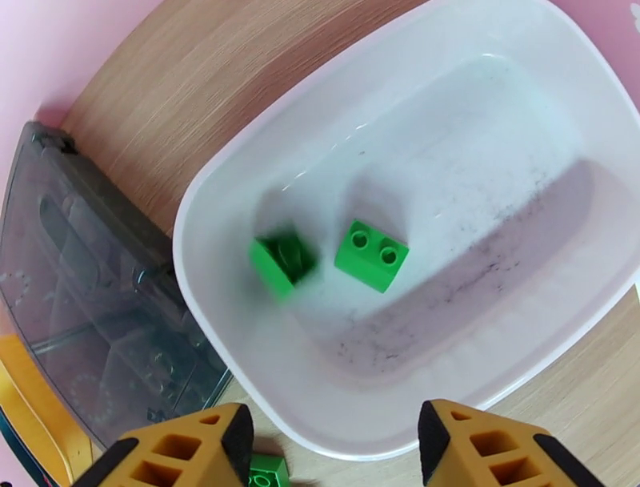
line length the white tray at (497, 104) to pixel (502, 179): 2 inches
straight-line distance pixel (466, 365) to pixel (566, 168): 5 inches
camera-to-pixel (566, 168) distance: 7 inches
sensor-to-pixel (466, 365) distance: 6 inches
pixel (474, 398) distance from pixel (523, 185): 5 inches
real distance pixel (240, 463) to pixel (506, 218): 7 inches
